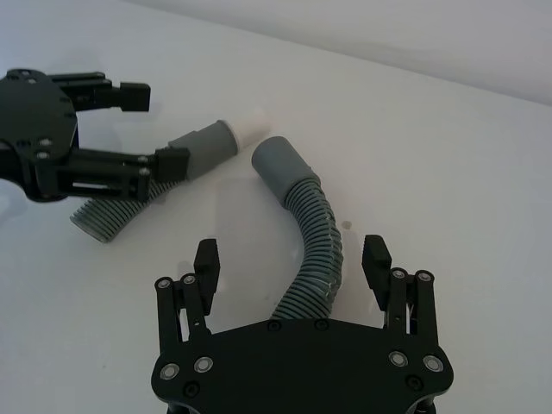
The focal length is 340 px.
### distance from the plain wide sleeve at pixel (280, 165) to the point at (204, 278)? Answer in inches.
A straight line from the plain wide sleeve at pixel (280, 165) to the point at (204, 278) would be 3.1 in long.

### Measure the point at (454, 153) to the point at (354, 108), straight line. Answer in inches.
The segment joining the point at (454, 153) and the point at (354, 108) has a length of 3.1 in.

### From the camera's point of view, which is nearer: the point at (204, 278) or the plain wide sleeve at pixel (280, 165)?
Of the point at (204, 278) and the plain wide sleeve at pixel (280, 165), nearest the camera position is the point at (204, 278).

### How far away from the viewer does the point at (354, 108) sit? Answer in inches.
The point at (354, 108) appears at a camera distance of 10.2 in.

### What is the Euclidean distance between the point at (418, 380) and the point at (63, 324)? Answer in inches.
As the crow flies, the point at (418, 380) to the point at (63, 324) is 6.8 in.

### Estimate the real-world distance between the point at (191, 210) and the point at (134, 267). Answer in inches.
The distance from the point at (191, 210) to the point at (134, 267) is 1.8 in.

